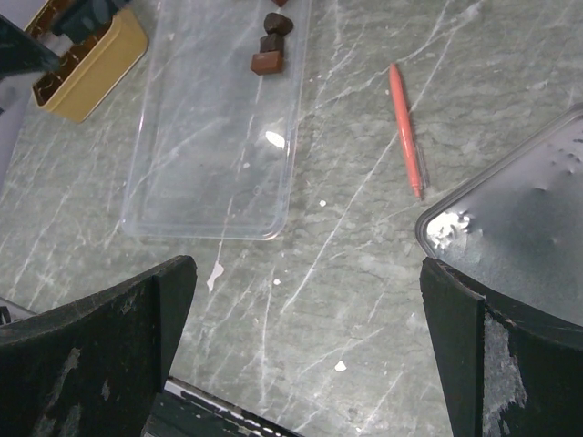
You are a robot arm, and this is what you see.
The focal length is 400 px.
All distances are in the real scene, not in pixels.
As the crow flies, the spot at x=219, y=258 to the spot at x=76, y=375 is 38.0 centimetres.
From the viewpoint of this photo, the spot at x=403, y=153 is 37.5 centimetres away.
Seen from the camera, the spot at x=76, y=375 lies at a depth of 8.2 centimetres.
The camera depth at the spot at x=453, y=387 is 11.0 centimetres.
